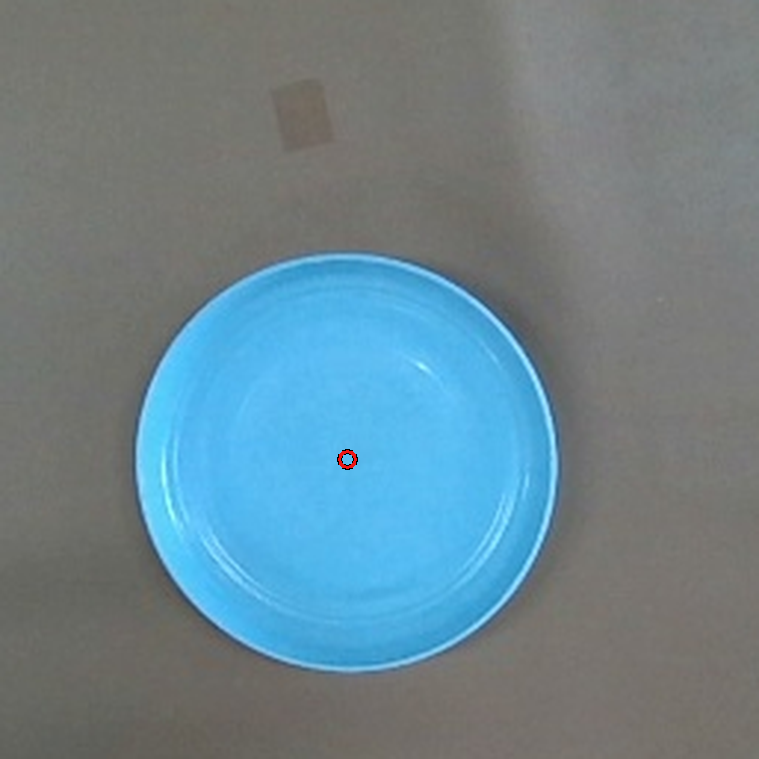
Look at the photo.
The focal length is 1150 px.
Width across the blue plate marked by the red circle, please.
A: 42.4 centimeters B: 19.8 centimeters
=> B
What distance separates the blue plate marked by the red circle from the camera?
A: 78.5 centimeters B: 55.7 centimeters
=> B
